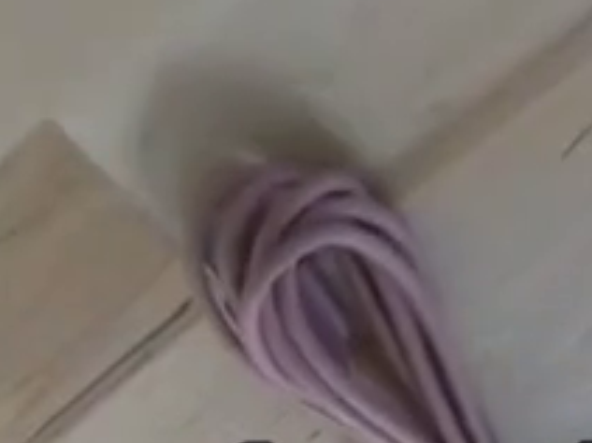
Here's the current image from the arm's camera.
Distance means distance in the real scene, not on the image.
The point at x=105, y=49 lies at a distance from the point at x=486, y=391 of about 8.9 cm.
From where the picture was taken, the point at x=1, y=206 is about 14.2 cm away.
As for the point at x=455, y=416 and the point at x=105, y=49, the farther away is the point at x=455, y=416.
